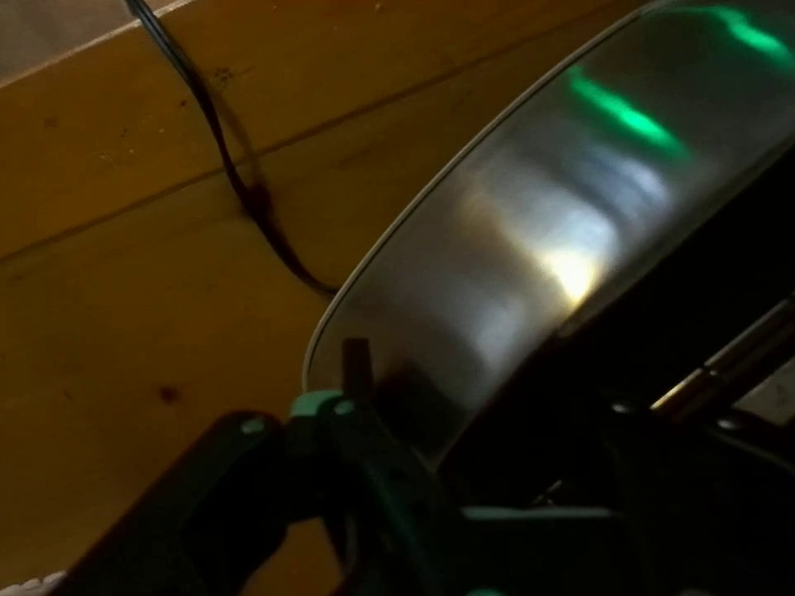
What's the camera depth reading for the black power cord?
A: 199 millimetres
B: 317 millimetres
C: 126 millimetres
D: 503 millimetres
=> B: 317 millimetres
